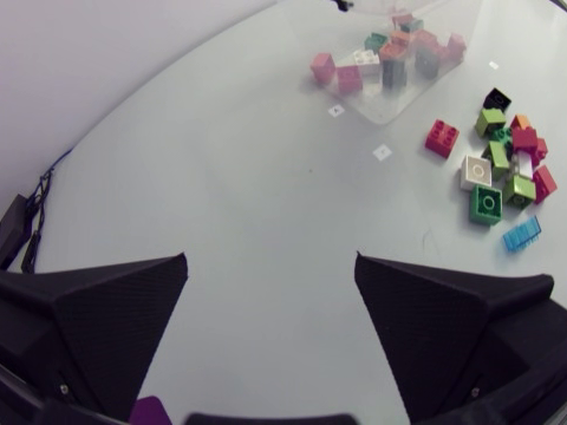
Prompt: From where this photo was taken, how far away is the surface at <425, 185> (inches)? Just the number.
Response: 10.0

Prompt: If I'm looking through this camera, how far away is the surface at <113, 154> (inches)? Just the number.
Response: 16.4

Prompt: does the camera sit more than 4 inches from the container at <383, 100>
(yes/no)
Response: Yes.

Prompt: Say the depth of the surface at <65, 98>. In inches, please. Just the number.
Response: 15.6

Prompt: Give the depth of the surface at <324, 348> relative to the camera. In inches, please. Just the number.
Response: 8.8

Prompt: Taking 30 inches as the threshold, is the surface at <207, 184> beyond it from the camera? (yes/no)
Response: No.

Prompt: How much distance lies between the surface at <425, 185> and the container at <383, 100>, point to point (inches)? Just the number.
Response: 3.9

